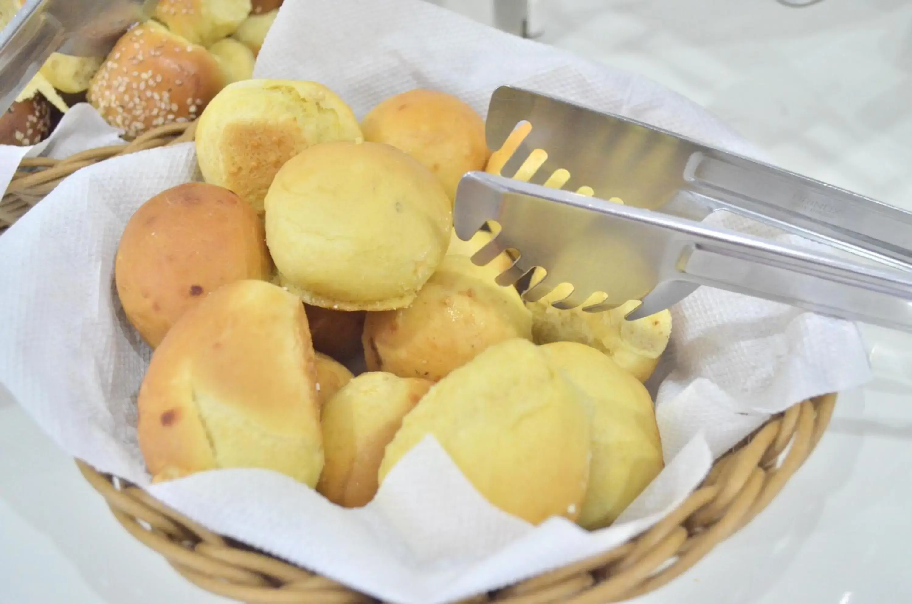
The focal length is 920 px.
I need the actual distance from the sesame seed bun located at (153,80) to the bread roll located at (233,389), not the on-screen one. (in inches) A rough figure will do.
About 9 inches
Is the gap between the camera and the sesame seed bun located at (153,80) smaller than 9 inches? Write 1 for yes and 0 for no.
0
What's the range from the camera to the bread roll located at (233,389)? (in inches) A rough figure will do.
About 12 inches
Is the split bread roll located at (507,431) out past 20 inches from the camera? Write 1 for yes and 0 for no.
0
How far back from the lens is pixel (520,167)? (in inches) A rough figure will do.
About 15 inches
